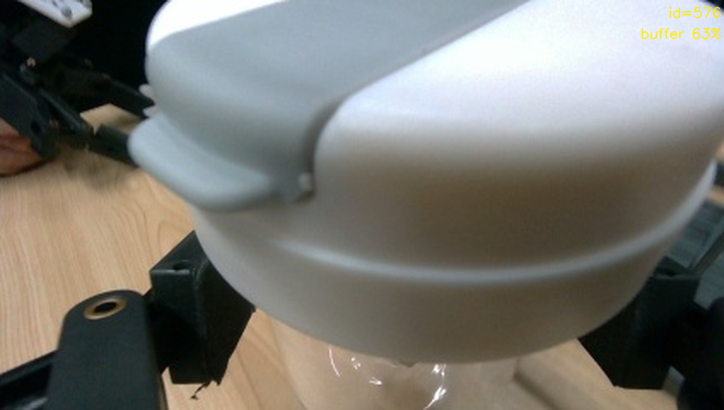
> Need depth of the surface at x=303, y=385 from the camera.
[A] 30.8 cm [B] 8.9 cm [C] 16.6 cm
C
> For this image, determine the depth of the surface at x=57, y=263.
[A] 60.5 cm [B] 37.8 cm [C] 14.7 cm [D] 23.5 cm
D
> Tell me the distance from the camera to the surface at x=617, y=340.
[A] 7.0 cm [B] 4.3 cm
A
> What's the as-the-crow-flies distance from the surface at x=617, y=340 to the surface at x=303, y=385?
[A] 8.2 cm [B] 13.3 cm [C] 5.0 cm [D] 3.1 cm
B
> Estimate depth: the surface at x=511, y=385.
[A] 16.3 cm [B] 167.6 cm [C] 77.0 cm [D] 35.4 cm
A
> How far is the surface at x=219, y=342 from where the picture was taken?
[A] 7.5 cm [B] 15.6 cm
A
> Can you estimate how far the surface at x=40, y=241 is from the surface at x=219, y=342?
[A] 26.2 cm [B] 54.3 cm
A
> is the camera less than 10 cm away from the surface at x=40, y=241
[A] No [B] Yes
A
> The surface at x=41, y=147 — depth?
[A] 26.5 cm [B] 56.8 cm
A
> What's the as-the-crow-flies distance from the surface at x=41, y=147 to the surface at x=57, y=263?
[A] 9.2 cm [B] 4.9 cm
A
